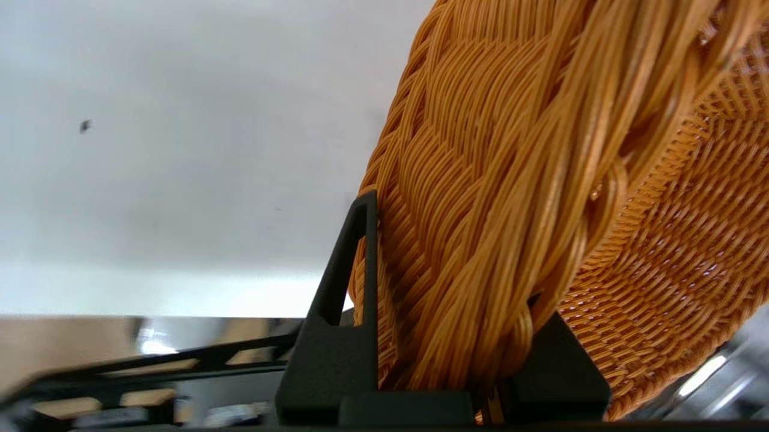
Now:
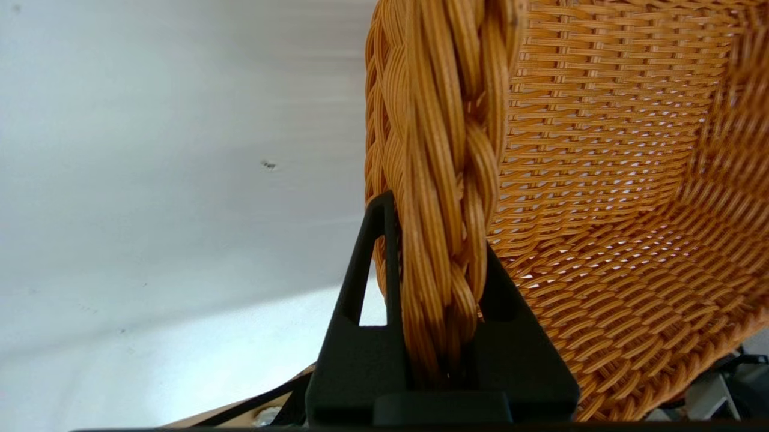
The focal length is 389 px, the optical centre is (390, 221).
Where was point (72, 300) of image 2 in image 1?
[270, 168]
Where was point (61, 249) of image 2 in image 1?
[294, 124]
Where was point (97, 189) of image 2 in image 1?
[342, 91]
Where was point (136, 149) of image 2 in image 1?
[380, 75]
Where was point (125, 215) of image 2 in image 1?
[344, 118]
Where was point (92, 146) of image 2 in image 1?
[360, 62]
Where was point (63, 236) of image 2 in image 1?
[302, 115]
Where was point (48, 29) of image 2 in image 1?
out of view
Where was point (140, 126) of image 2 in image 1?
[391, 62]
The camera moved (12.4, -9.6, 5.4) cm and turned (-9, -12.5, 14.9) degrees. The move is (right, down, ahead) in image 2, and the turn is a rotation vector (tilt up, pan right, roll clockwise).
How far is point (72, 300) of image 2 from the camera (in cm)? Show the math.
Match in image 1: (270, 168)
Lens distortion: small
Corrected for the turn = (270, 168) rotated by (9, 12.5, -14.9) degrees = (339, 130)
Disparity in x = 339 - 72 = 267 px
Pixels from centre = 339 - 390 = -51 px
Depth = (focal length * move right - pixels from centre * move ahead) / disparity = (389 * 12.4 - (-51) * 5.4) / 267 = (4823.6 - (-275.4)) / 267 = 5099 / 267 = 19.1 cm
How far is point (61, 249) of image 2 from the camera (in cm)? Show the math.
Match in image 1: (294, 124)
Lens distortion: small
Corrected for the turn = (294, 124) rotated by (9, 12.5, -14.9) degrees = (348, 79)
Disparity in x = 348 - 61 = 287 px
Pixels from centre = 348 - 390 = -42 px
Depth = (focal length * move right - pixels from centre * move ahead) / disparity = (389 * 12.4 - (-42) * 5.4) / 287 = (4823.6 - (-226.8)) / 287 = 5050.4 / 287 = 17.6 cm
